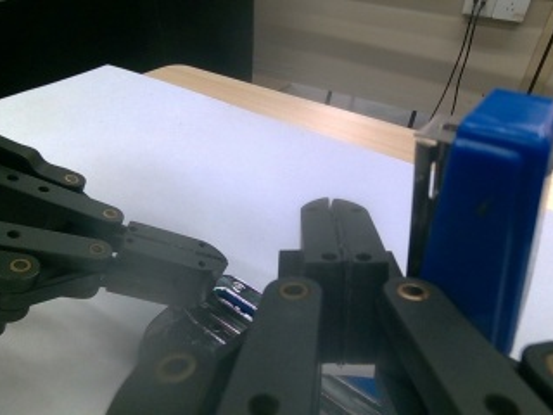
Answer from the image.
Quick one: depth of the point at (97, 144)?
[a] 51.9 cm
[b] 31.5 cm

[b]

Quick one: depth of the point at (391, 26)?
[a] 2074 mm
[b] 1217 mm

[b]

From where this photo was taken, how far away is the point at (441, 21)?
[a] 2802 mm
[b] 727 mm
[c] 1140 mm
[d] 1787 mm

[c]

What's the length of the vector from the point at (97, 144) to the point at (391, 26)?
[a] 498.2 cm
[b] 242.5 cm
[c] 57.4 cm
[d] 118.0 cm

[d]

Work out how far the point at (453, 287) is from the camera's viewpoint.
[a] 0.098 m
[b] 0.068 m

[b]

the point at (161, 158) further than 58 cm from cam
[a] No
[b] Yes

[a]

